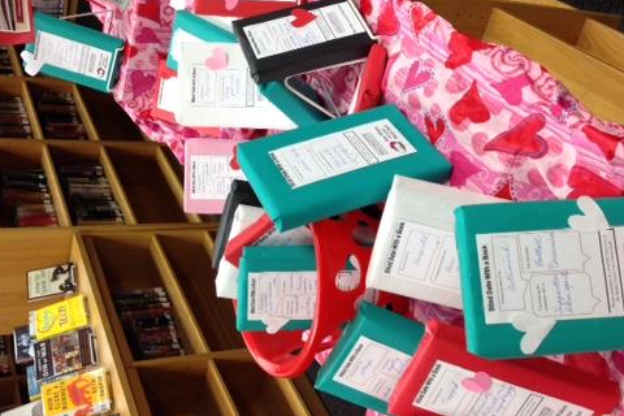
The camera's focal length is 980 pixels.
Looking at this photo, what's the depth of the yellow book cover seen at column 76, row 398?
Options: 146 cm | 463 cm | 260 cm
260 cm
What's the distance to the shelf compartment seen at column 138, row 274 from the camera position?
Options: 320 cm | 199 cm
320 cm
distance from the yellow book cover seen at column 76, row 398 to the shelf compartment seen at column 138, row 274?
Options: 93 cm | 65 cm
65 cm
